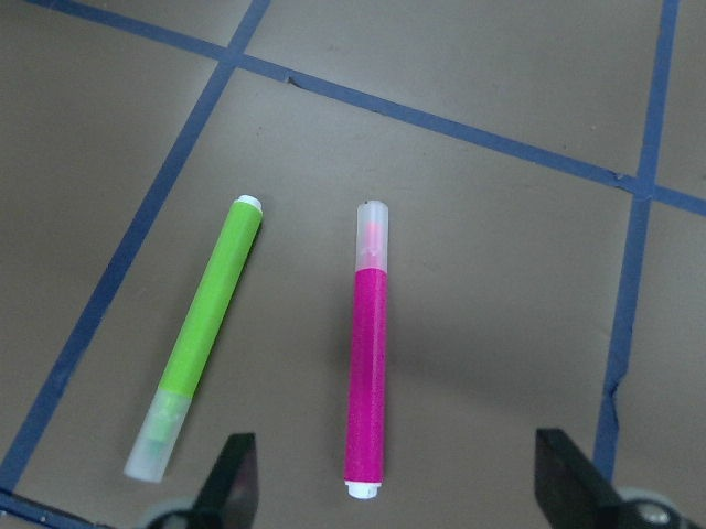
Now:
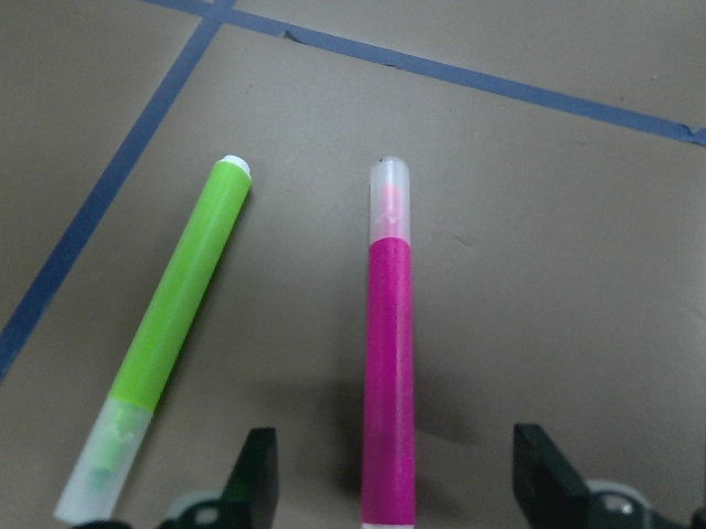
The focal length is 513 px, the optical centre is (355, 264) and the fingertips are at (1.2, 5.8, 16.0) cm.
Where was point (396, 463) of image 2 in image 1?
[370, 441]
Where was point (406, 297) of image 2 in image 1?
[382, 315]
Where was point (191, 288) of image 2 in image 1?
[217, 306]
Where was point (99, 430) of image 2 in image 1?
[153, 413]
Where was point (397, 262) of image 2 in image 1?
[376, 289]
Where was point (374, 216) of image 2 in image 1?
[359, 248]
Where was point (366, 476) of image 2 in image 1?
[349, 449]
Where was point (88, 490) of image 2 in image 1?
[147, 456]
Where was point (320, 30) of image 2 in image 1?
[318, 76]
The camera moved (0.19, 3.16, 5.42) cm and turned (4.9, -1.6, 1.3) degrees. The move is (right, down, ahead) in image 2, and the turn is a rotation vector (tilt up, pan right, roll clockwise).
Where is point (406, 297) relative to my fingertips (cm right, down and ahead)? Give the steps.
In image 1: (382, 315)
Lens distortion: small
Without the rotation = (382, 315) rotated by (-4.9, 1.6, -1.3) degrees = (398, 359)
Disparity in y = 359 - 297 = 62 px
Pixels from centre = 359 - 264 = 95 px
Depth = (focal length * move down - pixels from centre * move ahead) / disparity = (513 * 3.16 - 95 * 5.42) / 62 = (1621.08 - 514.9) / 62 = 1106.18 / 62 = 17.8 cm
Right of the camera = (x - centre x) * depth / focal length = (406 - 355) * 17.8 / 513 = 1.8 cm
Down from the camera = (y - centre y) * depth / focal length = (297 - 264) * 17.8 / 513 = 1.1 cm
Offset = (right, down, depth) - fingertips = (1.8, 1.1, 17.8) - (1.2, 5.8, 16.0) = (0.6, -4.7, 1.8) cm
Would closing now pinch that exact spot? no
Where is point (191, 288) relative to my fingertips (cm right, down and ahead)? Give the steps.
In image 1: (217, 306)
Lens distortion: small
Without the rotation = (217, 306) rotated by (-4.9, 1.6, -1.3) degrees = (232, 353)
Disparity in y = 353 - 288 = 65 px
Pixels from centre = 353 - 264 = 89 px
Depth = (focal length * move down - pixels from centre * move ahead) / disparity = (513 * 3.16 - 89 * 5.42) / 65 = (1621.08 - 482.38) / 65 = 1138.7 / 65 = 17.5 cm
Right of the camera = (x - centre x) * depth / focal length = (191 - 355) * 17.5 / 513 = -5.6 cm
Down from the camera = (y - centre y) * depth / focal length = (288 - 264) * 17.5 / 513 = 0.8 cm
Offset = (right, down, depth) - fingertips = (-5.6, 0.8, 17.5) - (1.2, 5.8, 16.0) = (-6.8, -5.0, 1.5) cm
Would closing now pinch that exact spot? no
